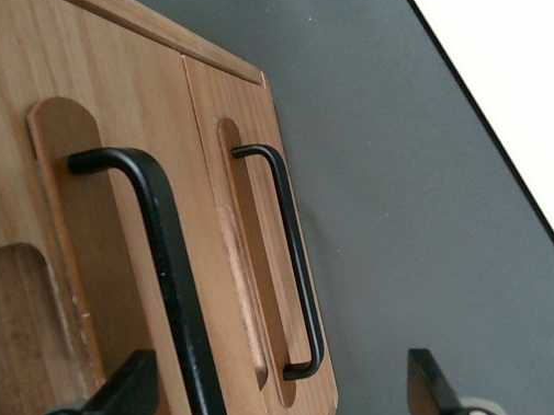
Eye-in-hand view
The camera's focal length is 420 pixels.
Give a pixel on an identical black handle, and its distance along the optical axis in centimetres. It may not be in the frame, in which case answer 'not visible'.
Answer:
[295, 266], 29.1 centimeters
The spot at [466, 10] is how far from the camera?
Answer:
roughly 34.6 centimeters
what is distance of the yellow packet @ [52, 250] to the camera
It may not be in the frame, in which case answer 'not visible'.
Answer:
not visible
